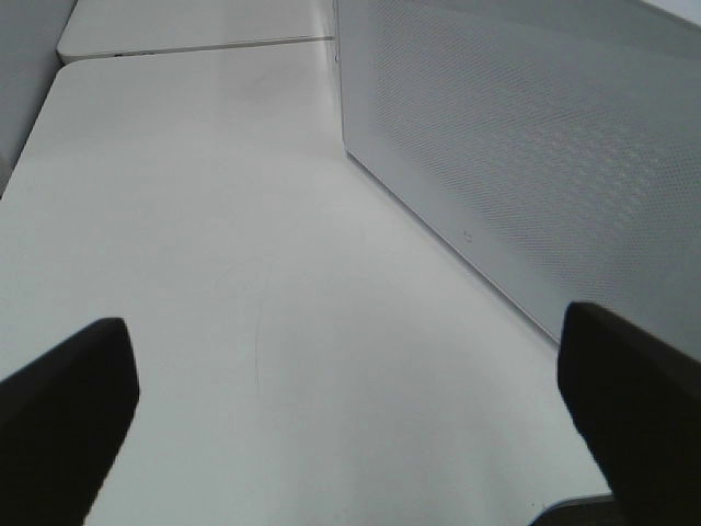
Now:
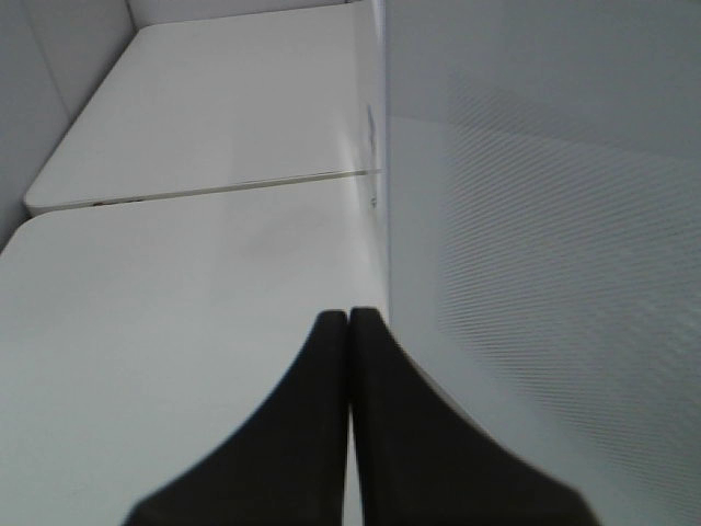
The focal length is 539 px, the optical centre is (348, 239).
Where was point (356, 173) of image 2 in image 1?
[325, 38]
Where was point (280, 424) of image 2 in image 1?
on the gripper
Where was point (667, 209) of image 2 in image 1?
[465, 39]
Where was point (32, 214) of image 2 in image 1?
[65, 61]
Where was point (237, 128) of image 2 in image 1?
out of view
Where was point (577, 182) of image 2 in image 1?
[432, 26]
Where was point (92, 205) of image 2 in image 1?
[114, 56]
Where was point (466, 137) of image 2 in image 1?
[381, 0]
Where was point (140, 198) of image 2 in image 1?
[152, 52]
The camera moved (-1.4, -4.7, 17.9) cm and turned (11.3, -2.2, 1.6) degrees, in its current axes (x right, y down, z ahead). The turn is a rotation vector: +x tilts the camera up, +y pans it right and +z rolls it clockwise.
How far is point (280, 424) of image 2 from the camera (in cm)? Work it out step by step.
Match in image 1: it moves with the camera, so can't triangulate
Depth ≈ 7.6 cm
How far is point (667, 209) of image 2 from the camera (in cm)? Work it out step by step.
Match in image 1: (465, 39)
Lens distortion: small
Without the rotation = (465, 39) rotated by (-11.3, 2.2, -1.6) degrees = (476, 149)
Shift in x = 476 − 667 = -191 px
Pixels from centre = 476 − 348 = 128 px
Depth = (focal length × move right − pixels from centre × move ahead) ÷ shift = (539 × (-1.4) − 128 × 17.9) ÷ (-191) = (-754.6 − 2291.2) ÷ (-191) = -3045.8 ÷ (-191) = 15.9 cm
